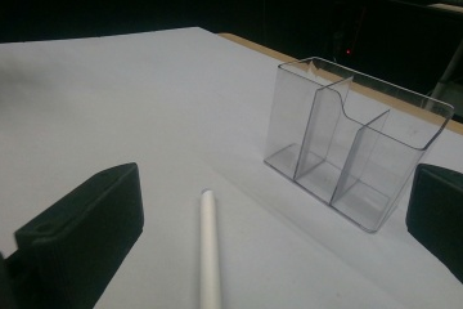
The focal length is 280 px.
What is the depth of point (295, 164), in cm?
26.0
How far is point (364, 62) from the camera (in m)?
2.022
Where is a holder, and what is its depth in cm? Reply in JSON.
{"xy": [355, 126], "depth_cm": 19.9}
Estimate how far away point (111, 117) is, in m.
0.330
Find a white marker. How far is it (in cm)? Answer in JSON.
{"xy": [211, 291], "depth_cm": 17.0}
